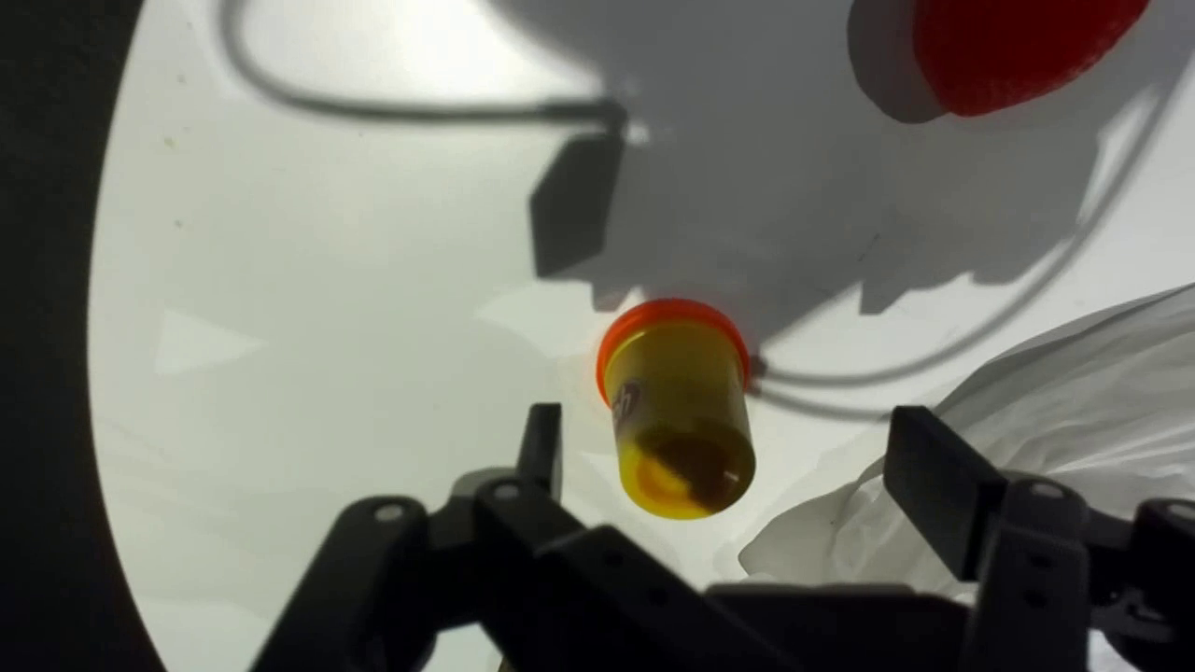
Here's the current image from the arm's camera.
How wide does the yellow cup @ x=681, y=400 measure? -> 3.7 centimetres
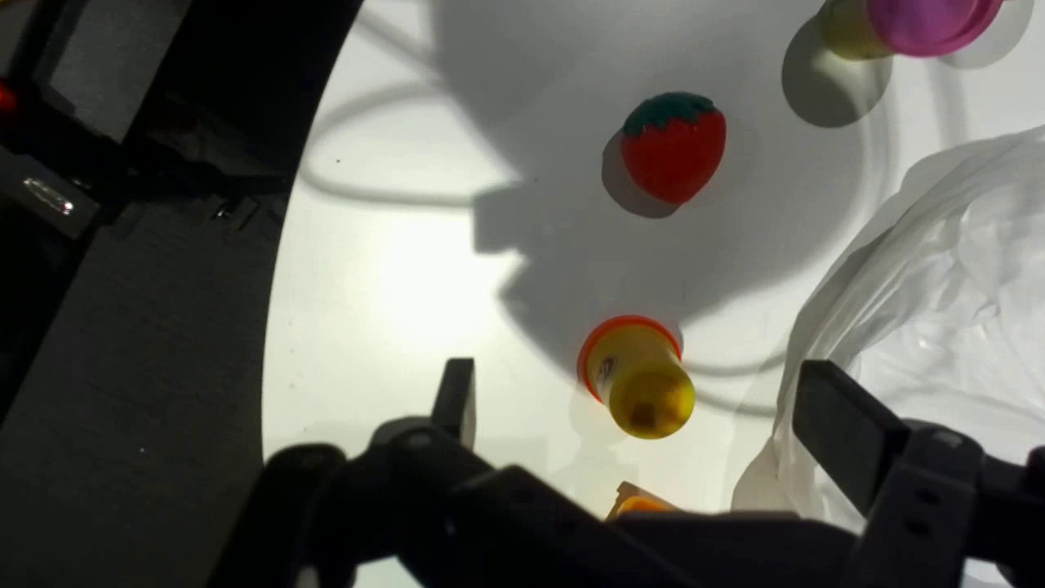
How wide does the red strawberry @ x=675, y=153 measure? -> 4.6 centimetres
